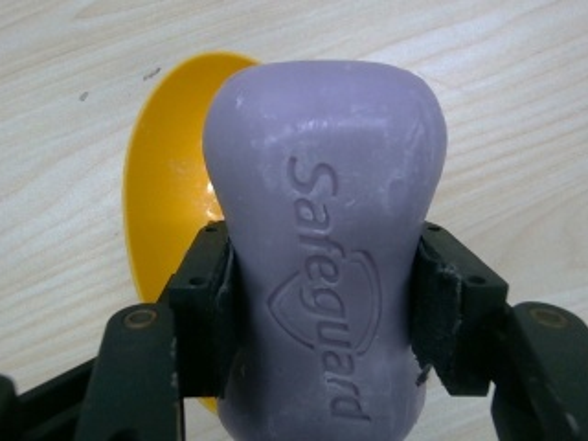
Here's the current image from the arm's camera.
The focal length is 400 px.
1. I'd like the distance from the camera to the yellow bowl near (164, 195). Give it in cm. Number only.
13.9
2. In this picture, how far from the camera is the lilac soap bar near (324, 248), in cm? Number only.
7.5
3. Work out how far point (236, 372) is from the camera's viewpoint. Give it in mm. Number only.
88
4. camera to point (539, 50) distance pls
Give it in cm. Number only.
19.0
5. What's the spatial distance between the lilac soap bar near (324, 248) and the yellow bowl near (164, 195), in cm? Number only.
8.4
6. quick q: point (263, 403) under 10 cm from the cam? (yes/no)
yes
